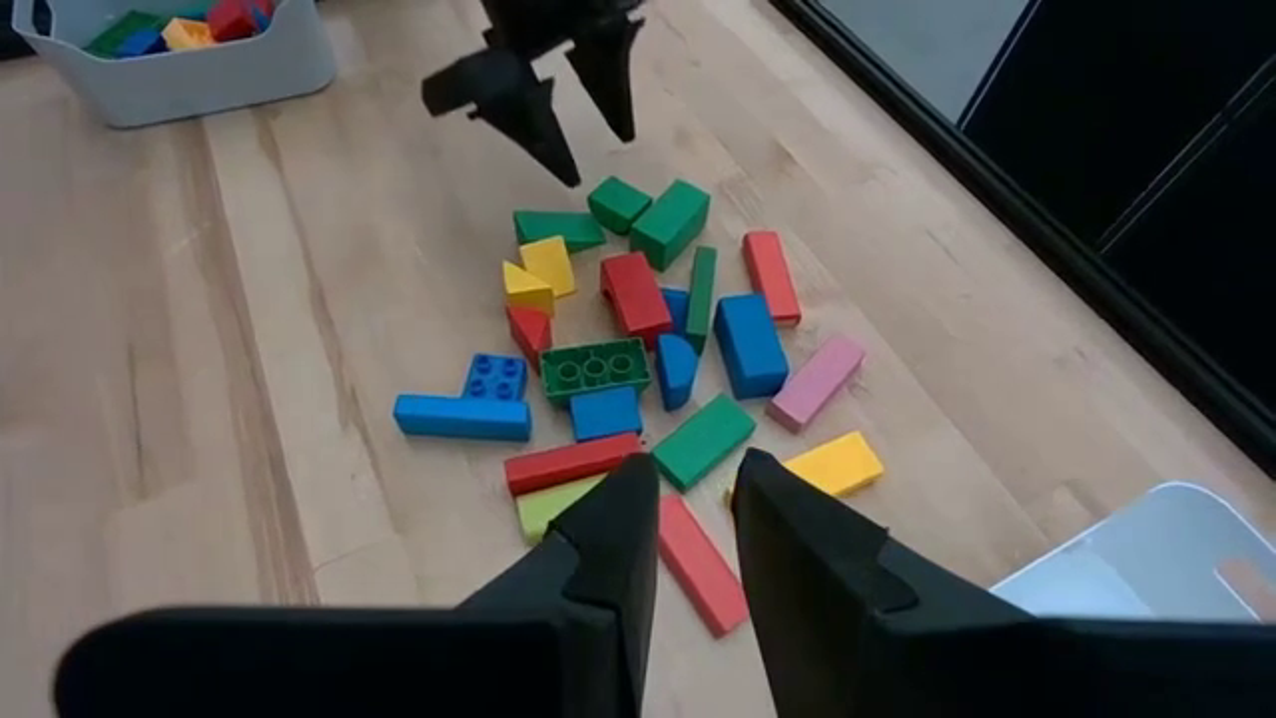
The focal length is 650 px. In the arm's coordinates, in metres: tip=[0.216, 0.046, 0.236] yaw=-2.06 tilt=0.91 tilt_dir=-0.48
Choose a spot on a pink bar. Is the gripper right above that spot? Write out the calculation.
Pink bar: at (816, 379)
Where the gripper would land: (668, 659)
Gap right in the image ≈ 0.096 m
Gap up in the image ≈ 0.160 m
Image right, in the arm's axes = (cos(yaw), sin(yaw)) = (cos(-2.06), sin(-2.06)) = (-0.470, -0.883)
Image up, in the arm's axes = (-sin(yaw), cos(yaw)) = (0.883, -0.470)
Move = gap right * image right + gap up * image up = 0.096 * (-0.470, -0.883) + 0.160 * (0.883, -0.470) = (0.096, -0.160) m
Target = tip + move = (0.216, 0.046) + (0.096, -0.160) = (0.312, -0.114) m
Length of the move = sqrt(0.096^2 + (-0.160)^2) = 0.187 m
Lined up (within 0.02 m)? 0.187 >= 0.02, so no
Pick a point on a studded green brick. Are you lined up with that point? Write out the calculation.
Studded green brick: at (595, 369)
Where the gripper would land: (668, 659)
Gap right in the image ≈ -0.042 m
Gap up in the image ≈ 0.162 m
Image right, in the arm's axes = (cos(yaw), sin(yaw)) = (cos(-2.06), sin(-2.06)) = (-0.470, -0.883)
Image up, in the arm's axes = (-sin(yaw), cos(yaw)) = (0.883, -0.470)
Move = gap right * image right + gap up * image up = -0.042 * (-0.470, -0.883) + 0.162 * (0.883, -0.470) = (0.163, -0.039) m
Target = tip + move = (0.216, 0.046) + (0.163, -0.039) = (0.379, 0.007) m
Length of the move = sqrt(0.163^2 + (-0.039)^2) = 0.168 m
Lined up (within 0.02 m)? 0.168 >= 0.02, so no
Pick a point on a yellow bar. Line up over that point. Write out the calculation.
Yellow bar: at (832, 465)
Where the gripper would land: (668, 659)
Gap right in the image ≈ 0.096 m
Gap up in the image ≈ 0.102 m
Image right, in the arm's axes = (cos(yaw), sin(yaw)) = (cos(-2.06), sin(-2.06)) = (-0.470, -0.883)
Image up, in the arm's axes = (-sin(yaw), cos(yaw)) = (0.883, -0.470)
Move = gap right * image right + gap up * image up = 0.096 * (-0.470, -0.883) + 0.102 * (0.883, -0.470) = (0.045, -0.133) m
Target = tip + move = (0.216, 0.046) + (0.045, -0.133) = (0.261, -0.087) m
Length of the move = sqrt(0.045^2 + (-0.133)^2) = 0.140 m
Already lined up (within 0.02 m)? 0.140 >= 0.02, so no
